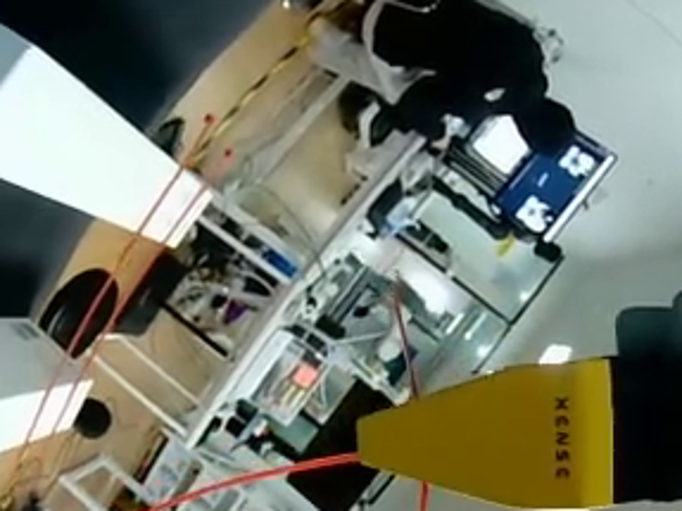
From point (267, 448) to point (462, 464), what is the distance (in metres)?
6.032

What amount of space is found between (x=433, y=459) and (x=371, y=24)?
1829mm

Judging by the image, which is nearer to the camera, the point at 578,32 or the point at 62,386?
the point at 62,386

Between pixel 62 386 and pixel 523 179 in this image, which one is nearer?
pixel 62 386

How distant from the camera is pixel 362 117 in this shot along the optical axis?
304.3 cm

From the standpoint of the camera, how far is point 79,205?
28.9 cm

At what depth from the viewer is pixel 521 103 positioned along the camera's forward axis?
4.986 ft

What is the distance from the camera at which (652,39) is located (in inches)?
84.83

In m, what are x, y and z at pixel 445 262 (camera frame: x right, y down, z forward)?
(1.233, 0.069, 5.897)

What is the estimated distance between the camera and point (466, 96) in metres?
1.568

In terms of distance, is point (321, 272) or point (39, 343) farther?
point (321, 272)

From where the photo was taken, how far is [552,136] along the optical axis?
5.061 ft

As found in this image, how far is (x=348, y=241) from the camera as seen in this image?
200.3 centimetres

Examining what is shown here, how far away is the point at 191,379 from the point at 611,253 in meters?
4.382

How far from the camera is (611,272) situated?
15.538ft

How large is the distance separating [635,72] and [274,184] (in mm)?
2303

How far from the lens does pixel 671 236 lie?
3.616m

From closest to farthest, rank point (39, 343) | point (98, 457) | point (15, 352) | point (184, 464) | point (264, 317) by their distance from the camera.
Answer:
1. point (15, 352)
2. point (39, 343)
3. point (264, 317)
4. point (98, 457)
5. point (184, 464)

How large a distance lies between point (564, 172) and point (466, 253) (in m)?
3.682

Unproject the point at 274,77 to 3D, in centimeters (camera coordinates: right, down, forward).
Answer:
(-31.3, -82.5, 218.8)

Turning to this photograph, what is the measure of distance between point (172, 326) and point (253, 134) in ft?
4.614

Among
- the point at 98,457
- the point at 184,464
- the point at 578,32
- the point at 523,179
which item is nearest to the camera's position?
the point at 523,179

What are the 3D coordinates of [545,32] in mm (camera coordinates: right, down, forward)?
(851, -1056, 1972)
